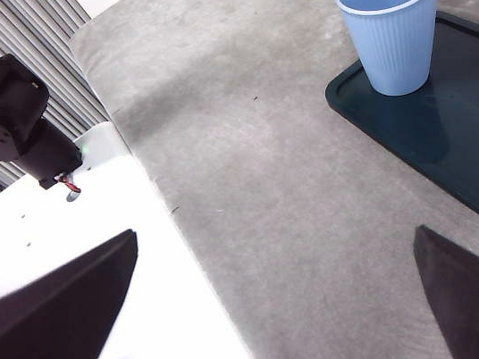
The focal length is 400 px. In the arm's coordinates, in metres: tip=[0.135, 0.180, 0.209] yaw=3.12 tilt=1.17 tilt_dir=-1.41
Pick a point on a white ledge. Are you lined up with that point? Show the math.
White ledge: pixel (90, 226)
Spot straight below the gripper: below the image
Offset right in the image ≈ -0.284 m
Offset up in the image ≈ 0.169 m
Image right, in the arm's axes = (cos(yaw), sin(yaw)) = (cos(3.12), sin(3.12)) = (-1.000, 0.022)
Image up, in the arm's axes = (-sin(yaw), cos(yaw)) = (-0.022, -1.000)
Move = offset right × image right + offset up × image up = -0.284 × (-1.000, 0.022) + 0.169 × (-0.022, -1.000) = (0.280, -0.175) m
New position = tip + move = (0.135, 0.180) + (0.280, -0.175) = (0.415, 0.005) m
Distance to move = √(0.280² + (-0.175)²) = 0.330 m
Lined up (within 0.02 m)? 0.330 ≥ 0.02, so no
